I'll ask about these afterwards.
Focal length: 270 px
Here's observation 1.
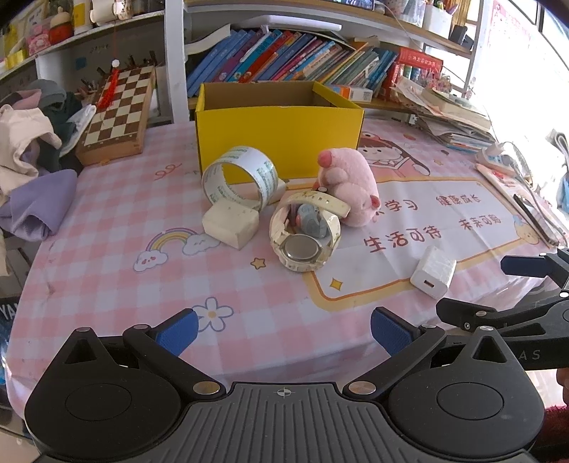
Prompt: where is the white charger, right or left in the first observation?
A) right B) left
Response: A)

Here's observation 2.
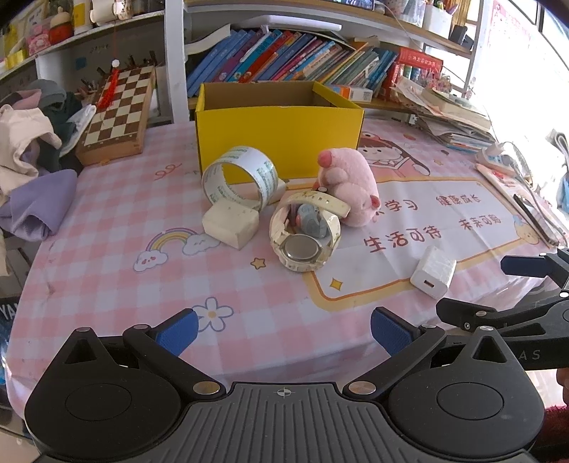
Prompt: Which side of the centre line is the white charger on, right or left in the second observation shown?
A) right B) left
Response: A)

